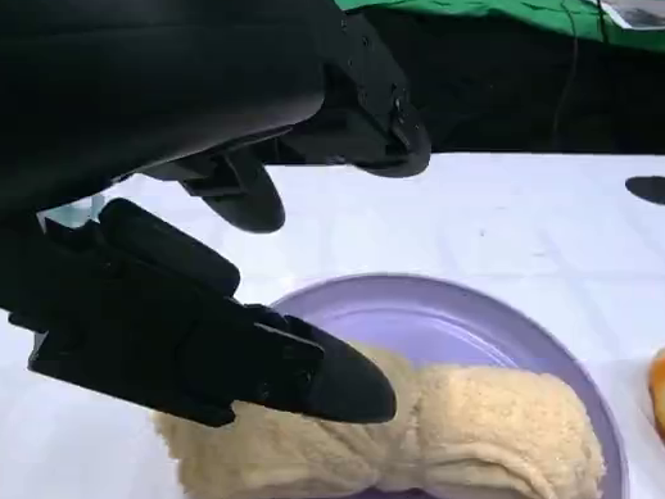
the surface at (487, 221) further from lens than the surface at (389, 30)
No.
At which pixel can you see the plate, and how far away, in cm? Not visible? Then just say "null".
(456, 308), 30.9 centimetres
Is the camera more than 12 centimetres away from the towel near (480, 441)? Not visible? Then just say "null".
Yes.
